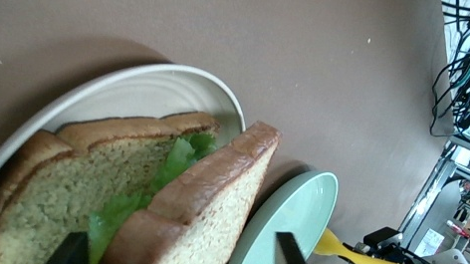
In tool terms, how much left/right and up/down until the tool tip points at the sandwich @ (146, 240)?

0.012 m left and 0.012 m up

